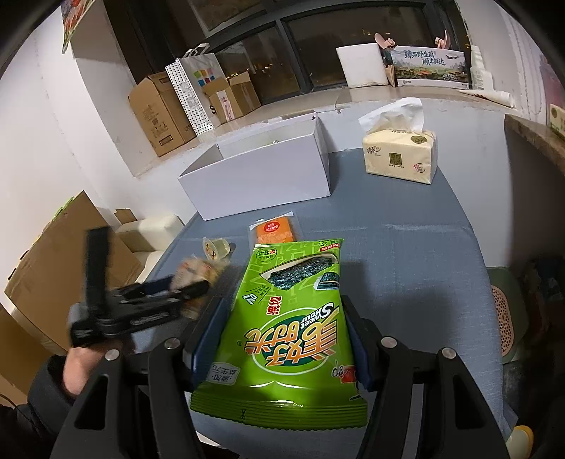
Operator: Relative to the camera, is pixel <373, 101> farther off than pixel <243, 90>? Return JSON.
Robot: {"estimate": false}
Operator: the depth at pixel <418, 231>, in centimetres? Return JSON.
Robot: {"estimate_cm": 25.1}
Operator: what depth is pixel <322, 164> at
Answer in centimetres. Return JSON.
Robot: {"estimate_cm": 33.8}
